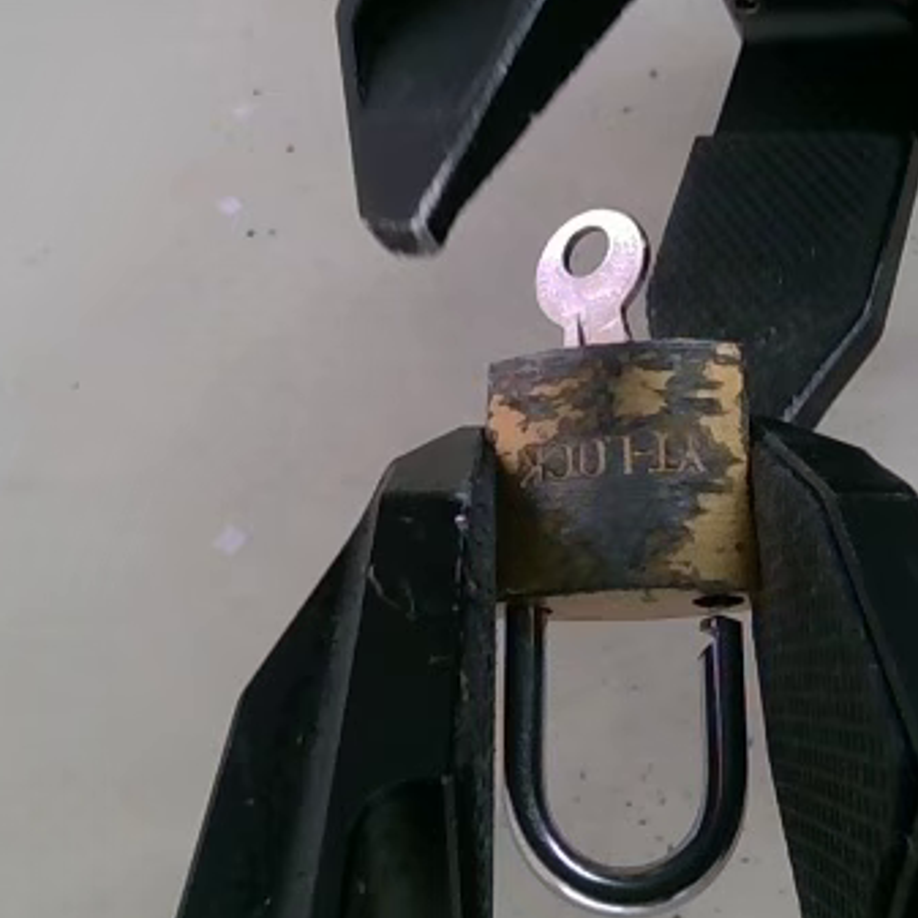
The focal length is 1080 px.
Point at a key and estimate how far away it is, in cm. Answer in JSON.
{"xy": [589, 279], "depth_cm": 10.5}
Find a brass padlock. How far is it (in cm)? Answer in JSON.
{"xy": [619, 480], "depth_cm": 9.1}
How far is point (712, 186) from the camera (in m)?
0.128
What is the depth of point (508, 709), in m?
0.091
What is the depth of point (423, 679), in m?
0.065
